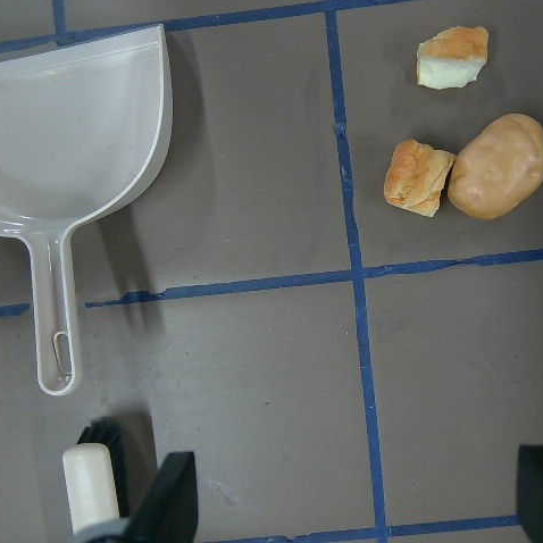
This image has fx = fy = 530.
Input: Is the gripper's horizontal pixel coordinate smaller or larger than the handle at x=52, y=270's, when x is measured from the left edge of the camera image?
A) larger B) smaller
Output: A
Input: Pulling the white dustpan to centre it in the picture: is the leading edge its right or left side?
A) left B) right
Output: B
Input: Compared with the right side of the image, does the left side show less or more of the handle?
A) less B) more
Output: B
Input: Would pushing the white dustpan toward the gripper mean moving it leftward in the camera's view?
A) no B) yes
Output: A
